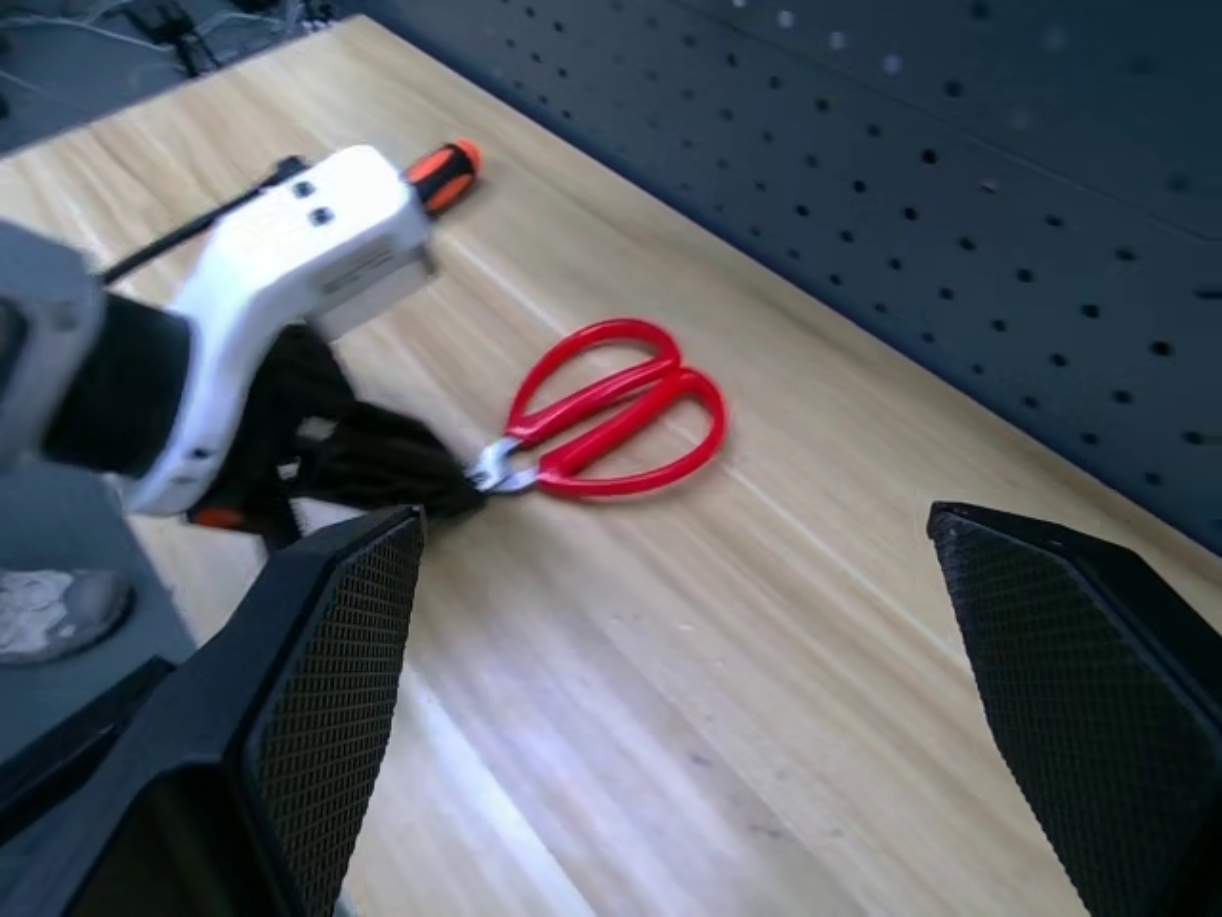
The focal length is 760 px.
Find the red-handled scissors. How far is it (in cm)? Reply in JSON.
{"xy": [659, 381], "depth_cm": 34.2}
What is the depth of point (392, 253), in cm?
20.7
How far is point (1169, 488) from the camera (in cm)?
27.8
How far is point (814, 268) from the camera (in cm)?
35.7
